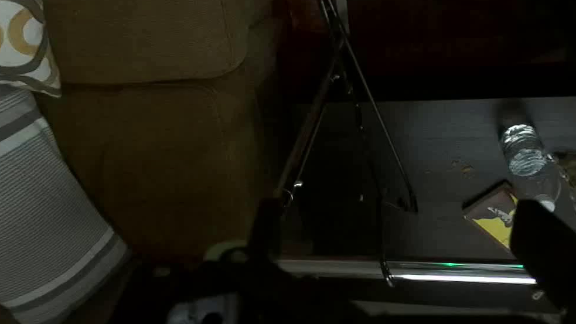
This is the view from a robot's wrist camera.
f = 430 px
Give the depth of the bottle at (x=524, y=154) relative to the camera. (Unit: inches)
28 in.
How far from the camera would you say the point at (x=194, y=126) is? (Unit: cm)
86 cm.
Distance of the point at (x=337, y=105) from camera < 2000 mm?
Yep.
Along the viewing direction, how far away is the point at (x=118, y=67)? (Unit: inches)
32 in.
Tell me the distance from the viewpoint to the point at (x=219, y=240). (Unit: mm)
1051 mm.
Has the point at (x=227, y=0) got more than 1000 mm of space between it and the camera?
Nope.
